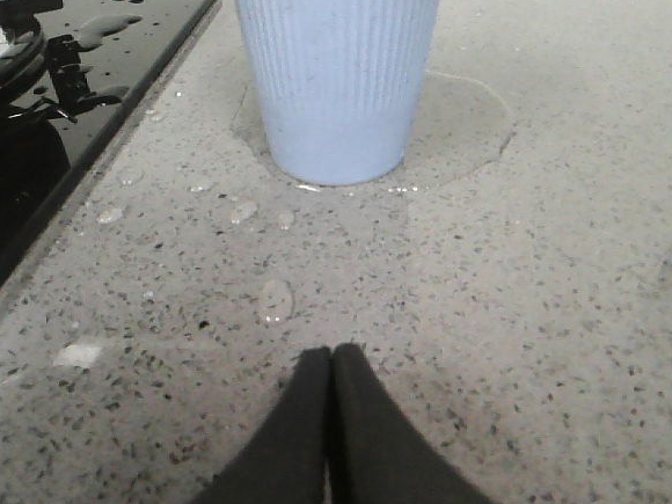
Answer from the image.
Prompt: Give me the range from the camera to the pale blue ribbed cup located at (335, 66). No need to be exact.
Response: ~7 inches.

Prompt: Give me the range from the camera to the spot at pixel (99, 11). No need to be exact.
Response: ~14 inches.

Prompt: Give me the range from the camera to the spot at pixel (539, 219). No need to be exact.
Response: ~8 inches.

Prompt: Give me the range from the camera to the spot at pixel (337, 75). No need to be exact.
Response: ~7 inches.

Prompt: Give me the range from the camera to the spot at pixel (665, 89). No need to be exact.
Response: ~11 inches.

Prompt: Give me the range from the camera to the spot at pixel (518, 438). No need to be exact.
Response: ~5 inches.

